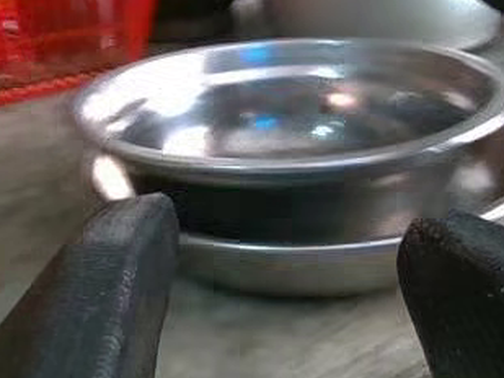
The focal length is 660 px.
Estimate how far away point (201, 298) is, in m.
0.205
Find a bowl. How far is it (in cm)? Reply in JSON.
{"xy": [299, 140], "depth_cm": 27.8}
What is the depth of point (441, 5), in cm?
43.1
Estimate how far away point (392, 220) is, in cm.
18.4
